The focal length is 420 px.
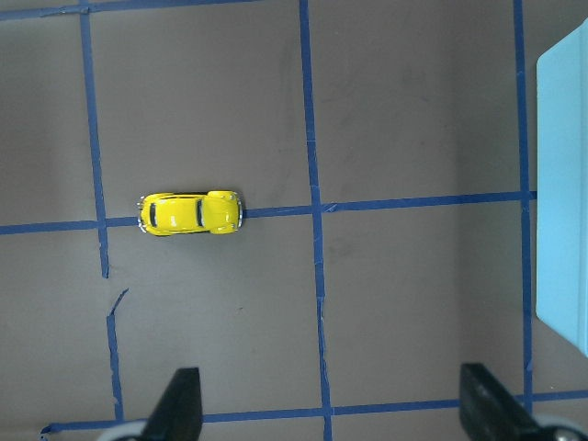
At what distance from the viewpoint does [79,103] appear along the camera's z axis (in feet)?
1.56

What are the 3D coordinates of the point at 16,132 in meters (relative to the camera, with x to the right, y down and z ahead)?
(-0.320, -0.096, 0.479)

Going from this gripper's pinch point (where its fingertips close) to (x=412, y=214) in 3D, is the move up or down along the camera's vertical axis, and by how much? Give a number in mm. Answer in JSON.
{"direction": "up", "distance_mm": 64}

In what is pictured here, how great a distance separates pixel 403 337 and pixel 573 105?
0.981 feet

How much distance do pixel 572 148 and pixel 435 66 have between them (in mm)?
164

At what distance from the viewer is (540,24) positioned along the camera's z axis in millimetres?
467

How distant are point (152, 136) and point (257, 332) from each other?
0.26 meters

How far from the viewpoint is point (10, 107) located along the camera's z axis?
1.563ft

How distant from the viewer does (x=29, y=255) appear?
49.0cm

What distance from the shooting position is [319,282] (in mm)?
491

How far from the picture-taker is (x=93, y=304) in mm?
494

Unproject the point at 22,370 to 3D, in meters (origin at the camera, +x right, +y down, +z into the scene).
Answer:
(-0.328, 0.182, 0.500)

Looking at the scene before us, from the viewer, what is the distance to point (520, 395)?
1.643 feet

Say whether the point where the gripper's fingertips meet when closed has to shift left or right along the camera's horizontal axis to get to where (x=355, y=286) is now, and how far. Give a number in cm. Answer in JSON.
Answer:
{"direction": "right", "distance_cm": 5.3}

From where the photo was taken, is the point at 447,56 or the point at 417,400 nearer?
the point at 447,56

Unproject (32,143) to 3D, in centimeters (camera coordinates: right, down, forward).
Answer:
(-30.3, -8.4, 48.0)

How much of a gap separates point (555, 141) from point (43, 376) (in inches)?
24.84

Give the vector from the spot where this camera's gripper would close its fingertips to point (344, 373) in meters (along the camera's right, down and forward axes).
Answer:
(0.043, 0.123, 0.340)

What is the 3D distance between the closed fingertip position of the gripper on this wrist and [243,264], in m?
0.34

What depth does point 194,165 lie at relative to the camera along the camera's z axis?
1.579 feet

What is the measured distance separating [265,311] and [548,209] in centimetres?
33.1

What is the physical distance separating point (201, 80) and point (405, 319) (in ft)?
1.18

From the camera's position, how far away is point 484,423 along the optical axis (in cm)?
12.6
